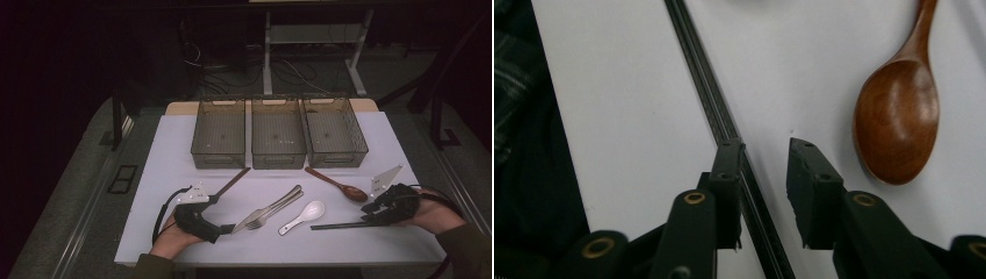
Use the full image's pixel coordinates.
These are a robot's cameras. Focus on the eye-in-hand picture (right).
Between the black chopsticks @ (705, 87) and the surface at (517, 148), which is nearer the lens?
The black chopsticks @ (705, 87)

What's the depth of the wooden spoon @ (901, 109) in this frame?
127 mm

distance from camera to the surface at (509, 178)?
219 mm

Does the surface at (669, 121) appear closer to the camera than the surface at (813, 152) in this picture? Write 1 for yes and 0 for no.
0

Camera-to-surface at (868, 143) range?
124 mm

